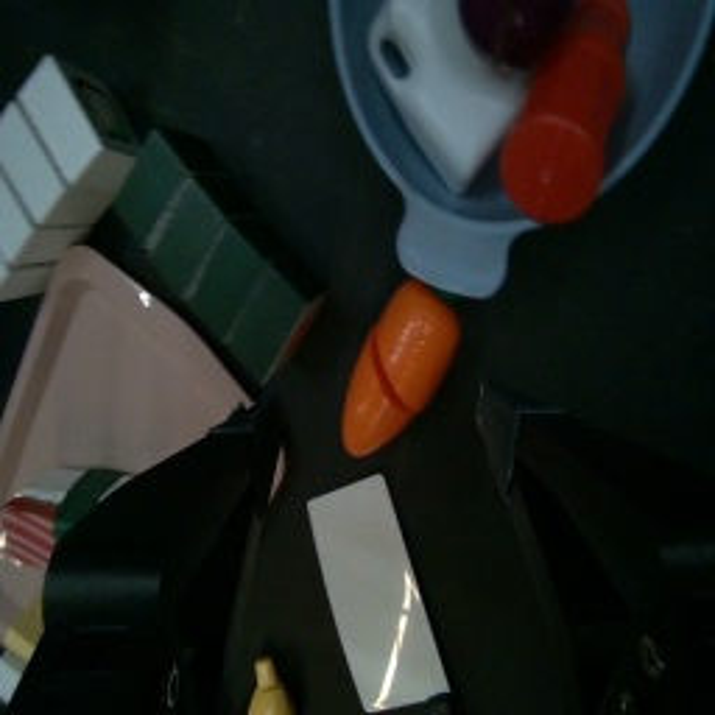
[INFO] the white card at pixel (372, 590) vs the blue bowl at pixel (481, 210) closest: The blue bowl
[INFO] the carrot at pixel (397, 372) measured width: 0.034 m
